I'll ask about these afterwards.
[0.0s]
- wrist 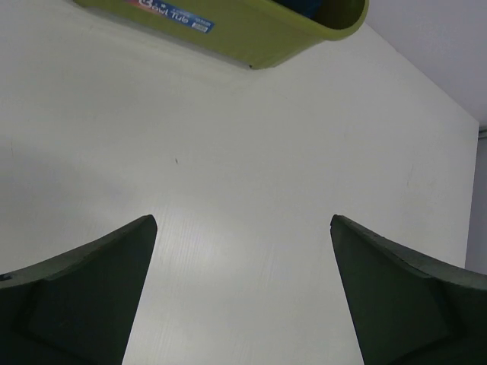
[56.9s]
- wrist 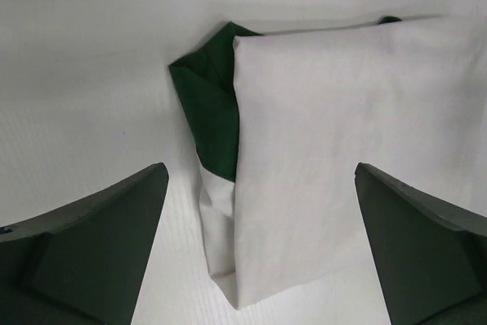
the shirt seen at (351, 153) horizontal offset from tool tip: 86 millimeters to the right.
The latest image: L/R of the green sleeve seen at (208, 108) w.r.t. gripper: Left.
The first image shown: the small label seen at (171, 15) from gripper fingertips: 298 millimeters.
